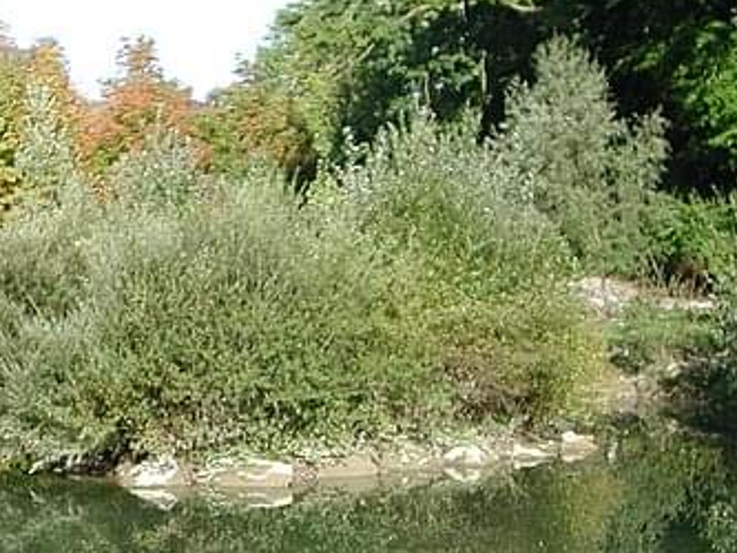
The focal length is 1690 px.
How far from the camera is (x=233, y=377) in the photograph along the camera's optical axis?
18408 millimetres

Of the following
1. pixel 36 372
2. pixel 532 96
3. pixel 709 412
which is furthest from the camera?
pixel 532 96

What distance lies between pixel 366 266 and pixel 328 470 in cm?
241

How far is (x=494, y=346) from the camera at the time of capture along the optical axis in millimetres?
20143

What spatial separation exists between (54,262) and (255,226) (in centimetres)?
273

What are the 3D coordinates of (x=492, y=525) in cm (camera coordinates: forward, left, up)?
(1681, -123, -248)

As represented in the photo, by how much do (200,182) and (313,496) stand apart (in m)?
4.64

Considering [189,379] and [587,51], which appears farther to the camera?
[587,51]

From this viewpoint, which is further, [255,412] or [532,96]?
[532,96]

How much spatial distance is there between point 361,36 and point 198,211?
15.0 meters

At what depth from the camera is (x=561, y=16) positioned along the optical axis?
3497 cm

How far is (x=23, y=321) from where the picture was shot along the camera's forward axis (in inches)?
757

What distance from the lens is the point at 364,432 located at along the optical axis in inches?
771

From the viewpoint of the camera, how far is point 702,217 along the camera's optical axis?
3126cm

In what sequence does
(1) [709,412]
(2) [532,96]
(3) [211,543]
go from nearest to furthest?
(3) [211,543] < (1) [709,412] < (2) [532,96]

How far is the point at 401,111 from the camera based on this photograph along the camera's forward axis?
109ft

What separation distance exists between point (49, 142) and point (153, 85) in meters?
15.2

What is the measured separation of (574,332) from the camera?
67.7 ft

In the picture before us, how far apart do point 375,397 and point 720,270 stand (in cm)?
467

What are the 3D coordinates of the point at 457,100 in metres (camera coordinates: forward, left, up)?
(36.12, -1.85, 3.70)

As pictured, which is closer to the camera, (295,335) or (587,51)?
(295,335)

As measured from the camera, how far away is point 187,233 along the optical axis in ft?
61.8

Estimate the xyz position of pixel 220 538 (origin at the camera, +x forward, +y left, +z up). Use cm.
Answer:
(1621, 144, -254)
